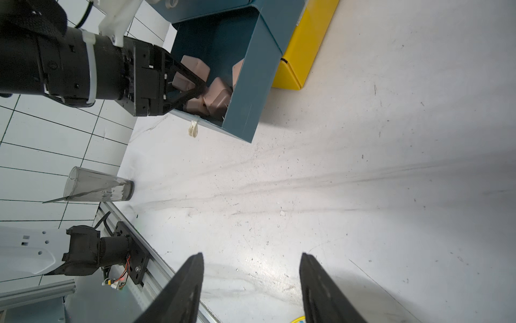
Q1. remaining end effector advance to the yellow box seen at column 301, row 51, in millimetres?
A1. 240 millimetres

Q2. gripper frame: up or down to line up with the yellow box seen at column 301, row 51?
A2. up

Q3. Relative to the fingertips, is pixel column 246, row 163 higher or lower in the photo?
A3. higher

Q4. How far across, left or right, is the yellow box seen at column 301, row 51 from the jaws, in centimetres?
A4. 7.1 centimetres right

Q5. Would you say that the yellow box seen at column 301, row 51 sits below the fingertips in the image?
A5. no

